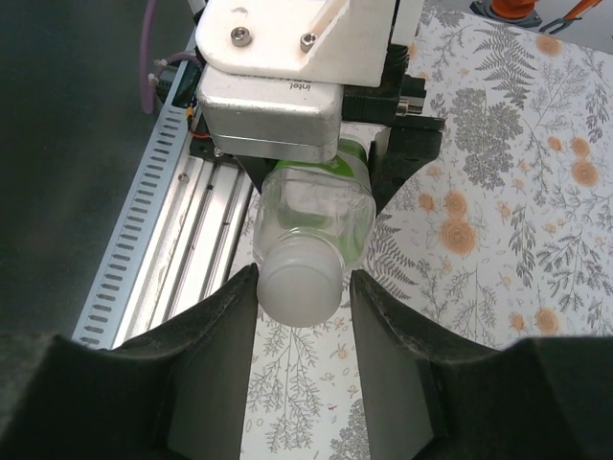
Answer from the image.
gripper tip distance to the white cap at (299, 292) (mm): 11
